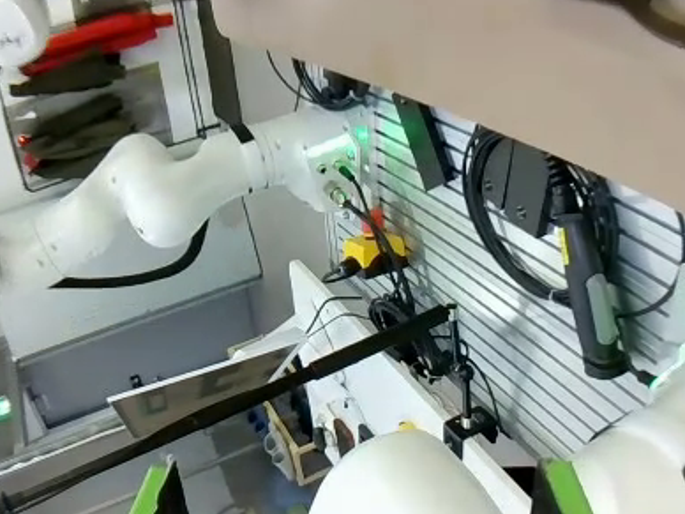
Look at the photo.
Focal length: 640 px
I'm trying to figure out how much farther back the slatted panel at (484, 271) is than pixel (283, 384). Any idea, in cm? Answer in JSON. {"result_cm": 13.1}
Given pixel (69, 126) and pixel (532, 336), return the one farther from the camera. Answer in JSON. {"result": "pixel (69, 126)"}
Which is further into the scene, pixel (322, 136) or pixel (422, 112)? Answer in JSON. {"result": "pixel (322, 136)"}
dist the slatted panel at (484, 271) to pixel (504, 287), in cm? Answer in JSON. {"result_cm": 4.3}
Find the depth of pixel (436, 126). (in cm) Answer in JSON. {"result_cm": 85.7}
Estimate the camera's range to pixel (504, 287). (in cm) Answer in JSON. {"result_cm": 83.7}
